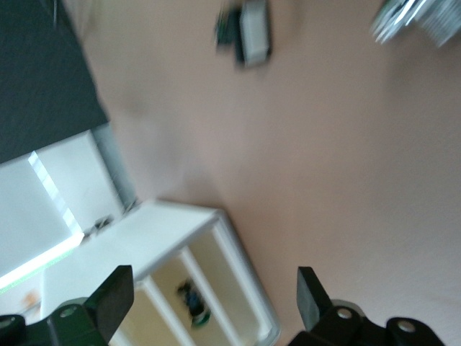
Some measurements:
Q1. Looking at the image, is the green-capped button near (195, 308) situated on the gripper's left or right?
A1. left

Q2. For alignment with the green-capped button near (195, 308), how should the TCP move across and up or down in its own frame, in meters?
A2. 0.058 meters to the left; 0.208 meters down

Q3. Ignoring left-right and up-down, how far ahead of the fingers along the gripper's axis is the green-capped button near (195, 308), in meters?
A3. 0.324 meters

